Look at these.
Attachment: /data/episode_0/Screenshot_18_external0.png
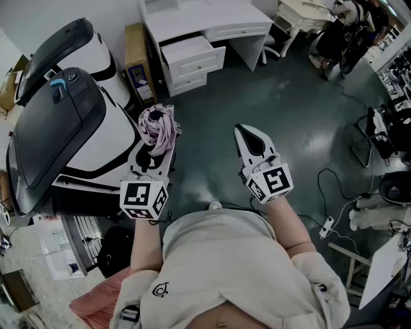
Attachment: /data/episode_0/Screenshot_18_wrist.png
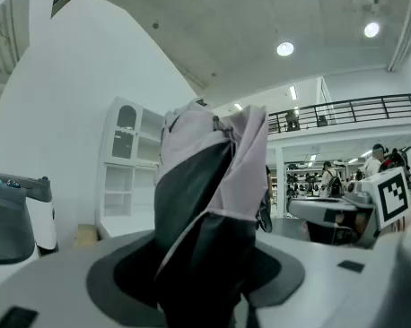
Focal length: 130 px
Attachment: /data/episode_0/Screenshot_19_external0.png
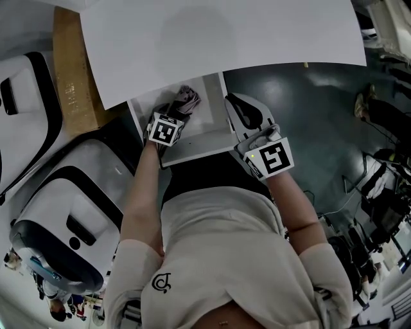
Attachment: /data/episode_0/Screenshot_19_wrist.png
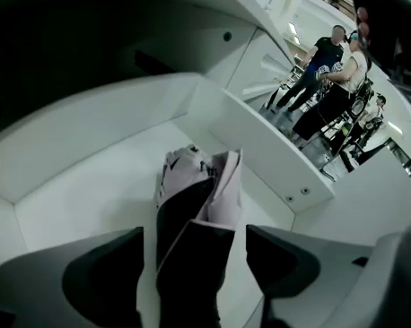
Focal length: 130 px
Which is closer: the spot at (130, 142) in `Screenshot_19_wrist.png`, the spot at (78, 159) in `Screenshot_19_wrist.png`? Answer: The spot at (78, 159) in `Screenshot_19_wrist.png`.
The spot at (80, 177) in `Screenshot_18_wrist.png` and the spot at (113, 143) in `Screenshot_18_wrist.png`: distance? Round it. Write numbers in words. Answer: Forty-seven centimetres.
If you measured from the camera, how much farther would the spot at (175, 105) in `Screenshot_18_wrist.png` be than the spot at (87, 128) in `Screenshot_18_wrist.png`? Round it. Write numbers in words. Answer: Ninety centimetres.
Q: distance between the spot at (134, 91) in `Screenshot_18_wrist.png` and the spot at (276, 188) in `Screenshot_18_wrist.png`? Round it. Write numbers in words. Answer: Four hundred forty-four centimetres.
